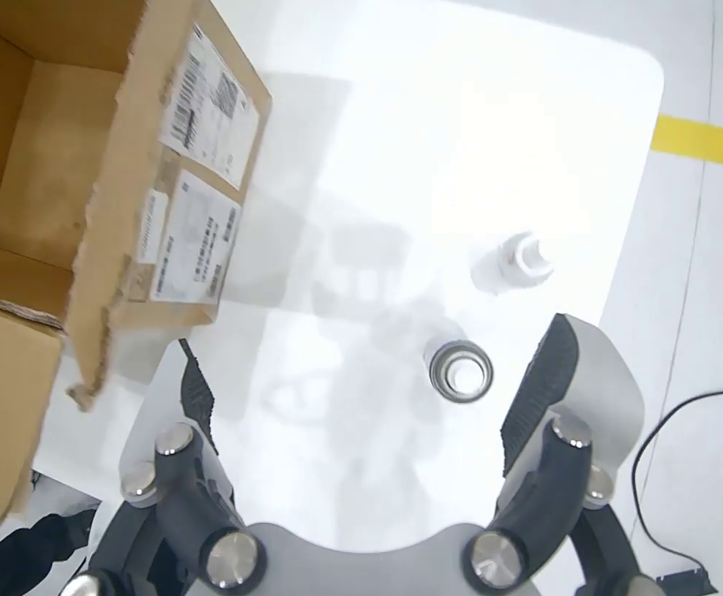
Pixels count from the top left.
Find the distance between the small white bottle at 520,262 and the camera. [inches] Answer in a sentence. It's 8.6 inches away.
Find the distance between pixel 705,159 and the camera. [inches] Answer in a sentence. It's 33.3 inches away.
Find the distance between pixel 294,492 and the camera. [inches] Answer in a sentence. It's 14.1 inches away.
